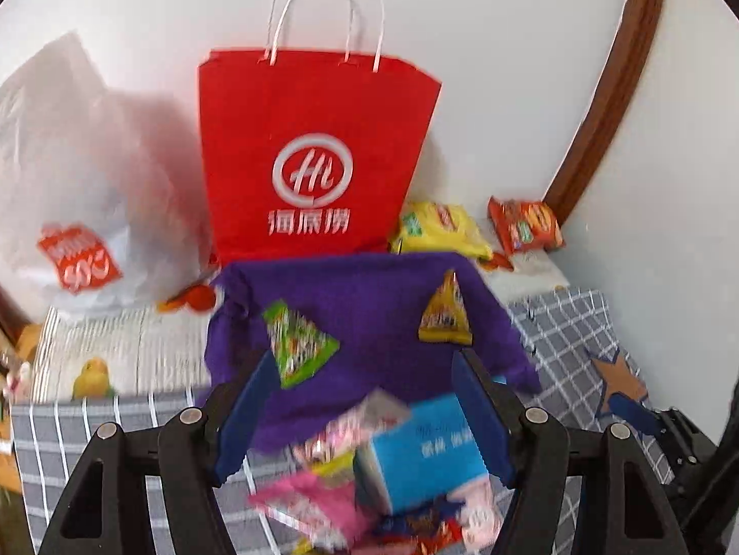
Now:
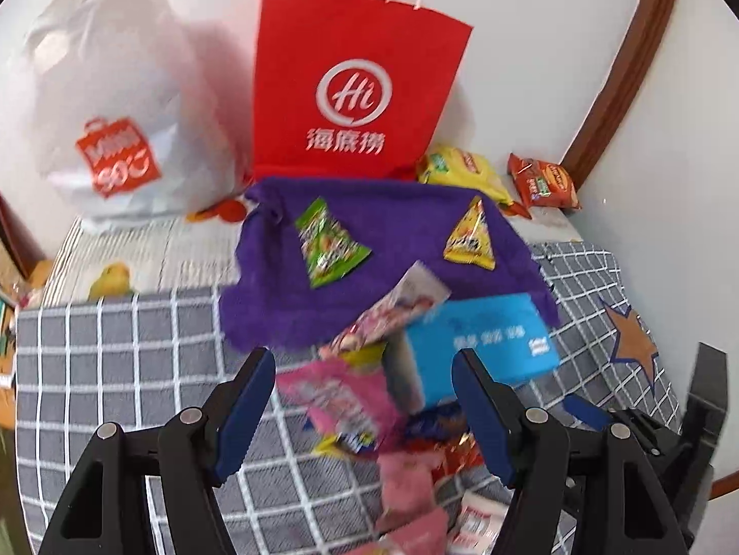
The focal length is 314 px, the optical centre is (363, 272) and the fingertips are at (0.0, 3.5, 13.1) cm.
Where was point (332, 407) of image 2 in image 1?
[303, 525]
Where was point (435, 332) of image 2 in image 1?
[401, 441]
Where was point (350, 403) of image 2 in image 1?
[319, 521]
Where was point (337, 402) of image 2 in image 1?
[307, 521]
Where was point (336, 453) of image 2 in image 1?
out of view
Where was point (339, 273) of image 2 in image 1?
[309, 372]
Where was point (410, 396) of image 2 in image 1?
[380, 499]
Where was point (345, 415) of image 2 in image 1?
[315, 530]
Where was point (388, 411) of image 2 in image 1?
[355, 523]
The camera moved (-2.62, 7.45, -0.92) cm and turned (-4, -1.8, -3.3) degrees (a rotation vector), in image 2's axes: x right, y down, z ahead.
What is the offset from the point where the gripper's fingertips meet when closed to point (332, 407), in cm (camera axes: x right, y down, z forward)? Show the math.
In image 1: (303, 525)
Lens distortion: too large to triangulate
Estimated depth ≈ 18.0 cm
Right of the camera ≈ -1.9 cm
Down from the camera ≈ 8.4 cm
From the fingertips = (right, down, depth) − fingertips = (-1.9, 8.4, 18.0) − (0.0, 3.5, 13.1) = (-1.9, 4.9, 4.9) cm
Between the fingers? no
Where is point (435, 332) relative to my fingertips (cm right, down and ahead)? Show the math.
In image 1: (401, 441)
Lens distortion: too large to triangulate
Estimated depth ≈ 24.2 cm
Right of the camera ≈ 5.8 cm
Down from the camera ≈ 4.8 cm
From the fingertips = (right, down, depth) − fingertips = (5.8, 4.8, 24.2) − (0.0, 3.5, 13.1) = (5.8, 1.3, 11.1) cm
Between the fingers? no
